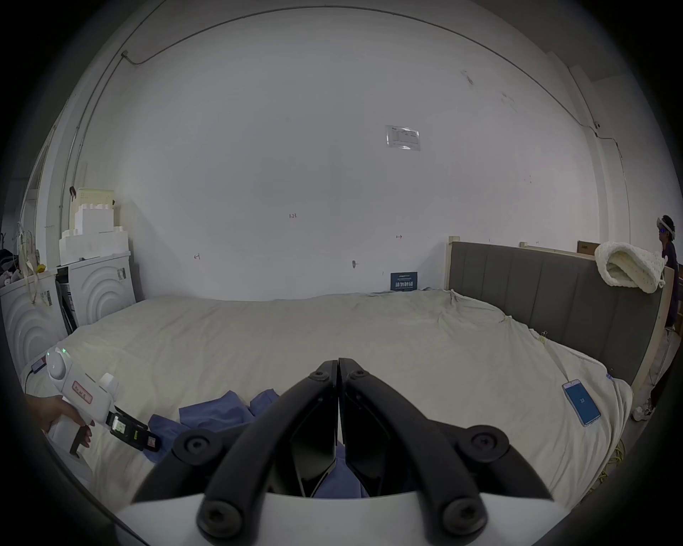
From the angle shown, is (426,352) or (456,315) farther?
(456,315)

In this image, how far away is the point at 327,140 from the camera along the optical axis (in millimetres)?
1009

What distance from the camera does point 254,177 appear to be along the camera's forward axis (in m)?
1.007

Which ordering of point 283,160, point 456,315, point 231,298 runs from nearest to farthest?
point 456,315 < point 283,160 < point 231,298

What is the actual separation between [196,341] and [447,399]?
2.538 ft

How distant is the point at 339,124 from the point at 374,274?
93.4cm

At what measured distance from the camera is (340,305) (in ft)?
3.154

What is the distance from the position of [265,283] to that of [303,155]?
76.8 cm

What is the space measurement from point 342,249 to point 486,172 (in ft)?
3.981

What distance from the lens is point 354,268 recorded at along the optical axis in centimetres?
115.8

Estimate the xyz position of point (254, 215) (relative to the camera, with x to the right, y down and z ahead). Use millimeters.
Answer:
(-493, -329, 1050)

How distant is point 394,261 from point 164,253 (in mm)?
1527

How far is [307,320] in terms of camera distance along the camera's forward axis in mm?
791

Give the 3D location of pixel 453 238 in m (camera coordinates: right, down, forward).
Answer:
(0.676, -0.211, 1.093)

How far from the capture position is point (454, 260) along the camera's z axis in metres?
1.051

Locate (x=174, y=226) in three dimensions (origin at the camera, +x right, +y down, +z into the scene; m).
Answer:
(-1.089, -0.309, 1.002)

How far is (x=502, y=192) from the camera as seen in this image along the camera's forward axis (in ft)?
3.771

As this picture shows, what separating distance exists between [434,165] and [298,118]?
892 mm

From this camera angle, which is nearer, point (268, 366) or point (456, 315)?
point (268, 366)

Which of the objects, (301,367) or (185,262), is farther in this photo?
(185,262)

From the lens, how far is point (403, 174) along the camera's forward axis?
1.085 meters

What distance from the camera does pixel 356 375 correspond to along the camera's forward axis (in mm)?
85

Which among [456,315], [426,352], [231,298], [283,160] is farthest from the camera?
[231,298]
